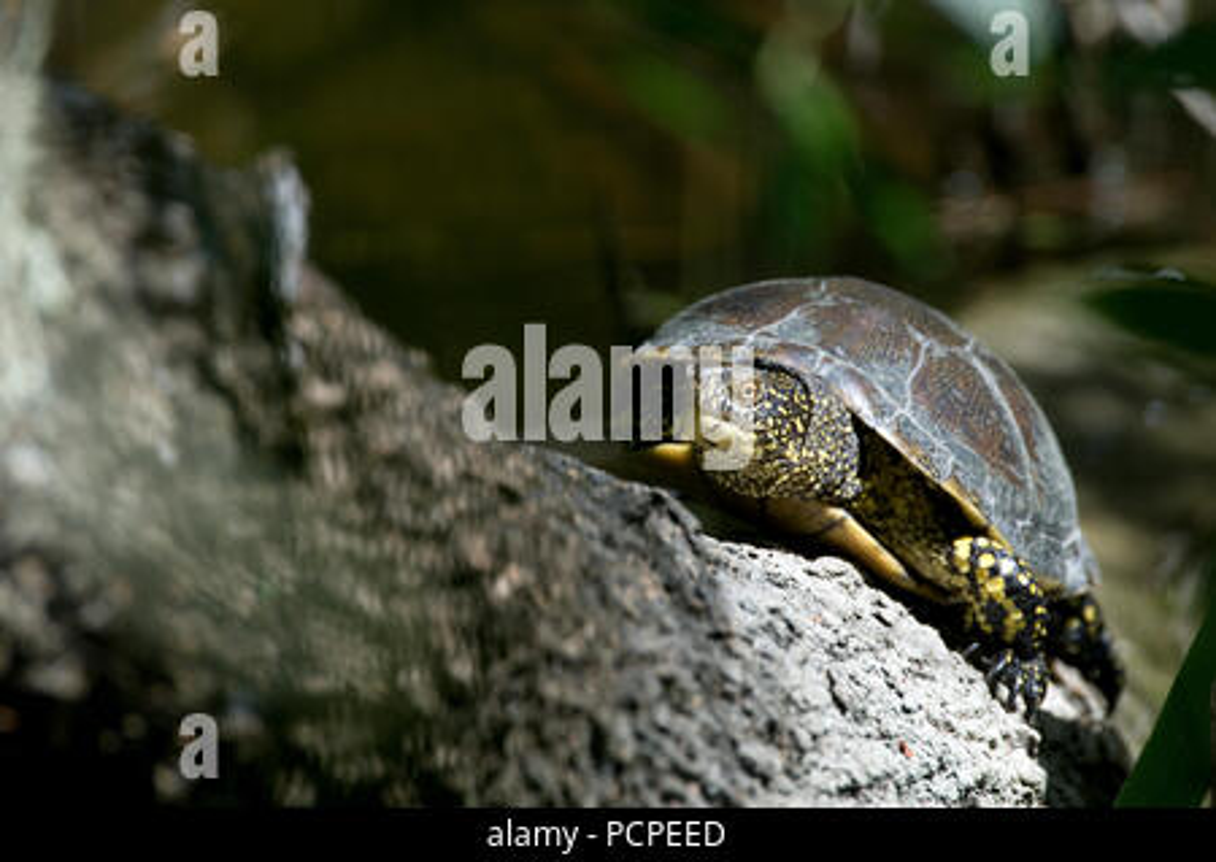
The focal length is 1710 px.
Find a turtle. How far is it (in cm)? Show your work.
Location: (893, 463)
Edge pixels: (693, 306), (1120, 668)
Span in the image = √((1120 - 693)² + (668 - 306)²) = 560 px
Actual span ≈ 13.0 cm
Depth = focal length × actual span / span in the image = 1710 × 13.0 / 560 = 39.7 cm
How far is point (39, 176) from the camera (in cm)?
46.6
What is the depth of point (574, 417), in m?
0.414
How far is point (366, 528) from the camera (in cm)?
39.0
